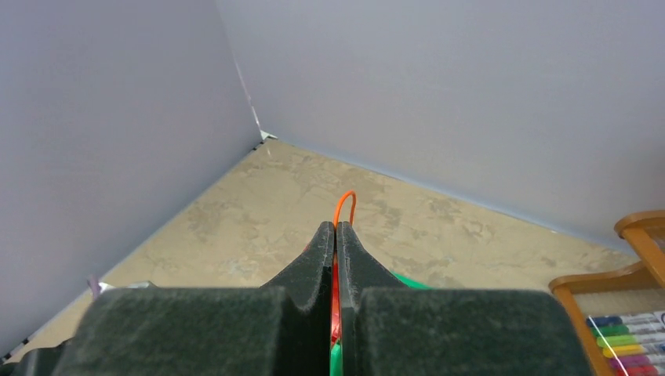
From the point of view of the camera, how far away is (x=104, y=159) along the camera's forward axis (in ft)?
2.127

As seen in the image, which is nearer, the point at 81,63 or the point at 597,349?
the point at 597,349

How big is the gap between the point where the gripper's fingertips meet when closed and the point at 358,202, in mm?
564

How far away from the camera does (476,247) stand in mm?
597

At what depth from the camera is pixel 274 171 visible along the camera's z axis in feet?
2.712

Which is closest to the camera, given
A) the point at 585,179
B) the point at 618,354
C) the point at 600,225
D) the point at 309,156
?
the point at 618,354

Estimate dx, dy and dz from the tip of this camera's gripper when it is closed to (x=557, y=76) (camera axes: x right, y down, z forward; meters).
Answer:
(0.290, -0.170, 0.296)

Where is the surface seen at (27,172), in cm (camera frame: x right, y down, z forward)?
(-51.6, -3.5, 55.7)

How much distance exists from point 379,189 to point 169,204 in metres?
0.489

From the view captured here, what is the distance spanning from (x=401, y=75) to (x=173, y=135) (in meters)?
0.508

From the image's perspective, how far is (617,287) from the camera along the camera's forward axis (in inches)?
19.57

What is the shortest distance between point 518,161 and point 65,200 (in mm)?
801

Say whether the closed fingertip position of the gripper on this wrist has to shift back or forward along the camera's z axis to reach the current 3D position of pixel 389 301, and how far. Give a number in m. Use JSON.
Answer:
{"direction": "back", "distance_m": 0.117}

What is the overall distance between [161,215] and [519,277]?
74.9 cm

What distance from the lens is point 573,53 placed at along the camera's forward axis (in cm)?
41.8

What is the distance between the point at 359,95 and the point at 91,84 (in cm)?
48.2

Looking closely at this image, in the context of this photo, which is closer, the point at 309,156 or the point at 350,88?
the point at 350,88

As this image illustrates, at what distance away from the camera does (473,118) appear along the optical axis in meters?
0.556

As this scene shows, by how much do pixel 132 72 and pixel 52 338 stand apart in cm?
50.0

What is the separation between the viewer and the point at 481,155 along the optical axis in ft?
1.943

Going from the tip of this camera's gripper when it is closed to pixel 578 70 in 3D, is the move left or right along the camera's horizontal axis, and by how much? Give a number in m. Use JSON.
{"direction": "right", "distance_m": 0.305}

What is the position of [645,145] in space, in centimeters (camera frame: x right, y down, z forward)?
(39.9, -6.3, 43.9)

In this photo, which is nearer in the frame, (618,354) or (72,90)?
(618,354)

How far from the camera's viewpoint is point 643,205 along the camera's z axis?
19.25 inches

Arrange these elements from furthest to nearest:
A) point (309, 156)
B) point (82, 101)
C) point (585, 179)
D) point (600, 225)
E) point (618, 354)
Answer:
1. point (309, 156)
2. point (82, 101)
3. point (600, 225)
4. point (585, 179)
5. point (618, 354)

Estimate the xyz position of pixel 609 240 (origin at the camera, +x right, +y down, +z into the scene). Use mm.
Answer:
(449, 78, 558)

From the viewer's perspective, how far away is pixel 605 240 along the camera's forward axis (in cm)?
56.2
